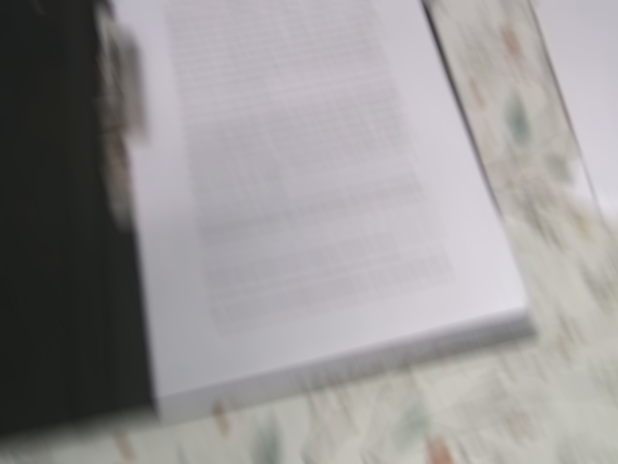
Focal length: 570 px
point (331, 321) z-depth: 32.0 cm.
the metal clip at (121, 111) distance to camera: 35.1 cm.
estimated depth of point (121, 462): 29.6 cm.
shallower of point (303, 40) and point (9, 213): Point (9, 213).
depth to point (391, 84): 37.2 cm.
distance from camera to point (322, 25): 38.6 cm.
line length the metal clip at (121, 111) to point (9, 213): 8.5 cm.
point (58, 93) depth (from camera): 35.7 cm.
